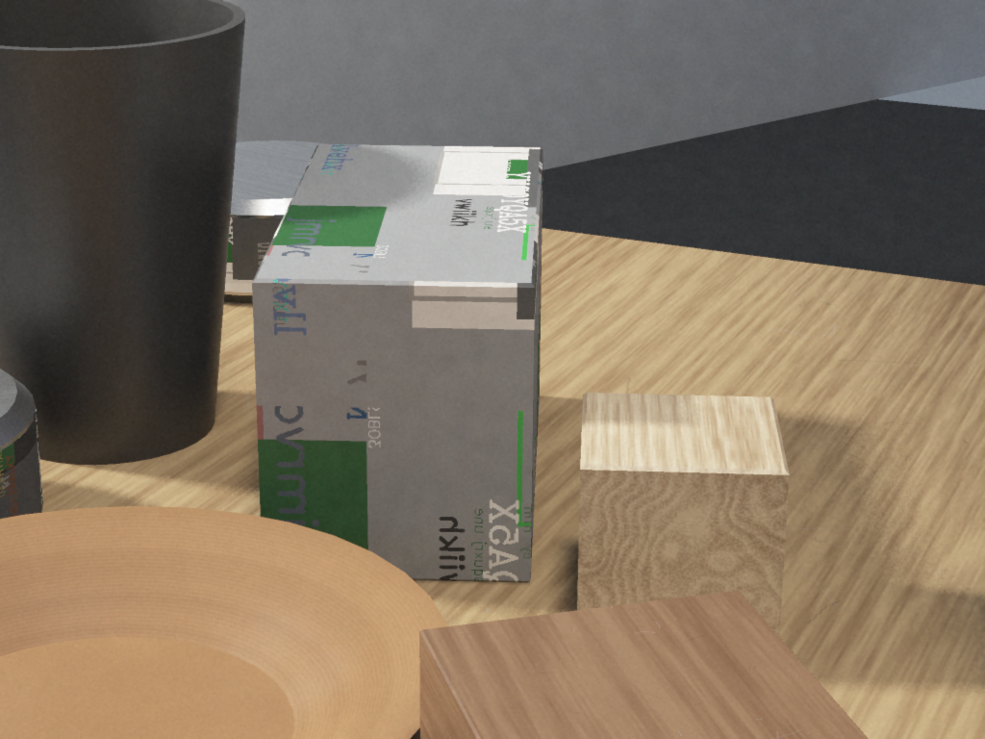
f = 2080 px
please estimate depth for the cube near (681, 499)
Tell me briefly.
The estimated depth of the cube near (681, 499) from the camera is 0.442 metres.
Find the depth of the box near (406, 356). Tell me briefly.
Along the camera's viewing axis, the box near (406, 356) is 0.468 metres out.
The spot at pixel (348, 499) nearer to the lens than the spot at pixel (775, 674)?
no
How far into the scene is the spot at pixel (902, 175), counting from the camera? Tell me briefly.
The range from the camera to the spot at pixel (902, 175) is 4.405 metres.
